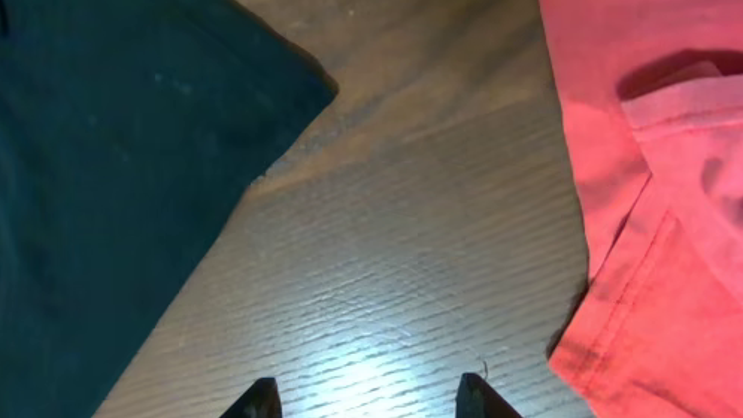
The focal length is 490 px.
Which side edge, right or left, could the red garment near 700,54 reach with the shorter sideways trip?
A) right
B) left
A

Should a person facing the camera turn right to look at the dark cloth near 103,102?
A) no
B) yes
B

From which side should air be blown at the dark cloth near 103,102 to move it away from the photo's middle, left or right?
A) left
B) right
B

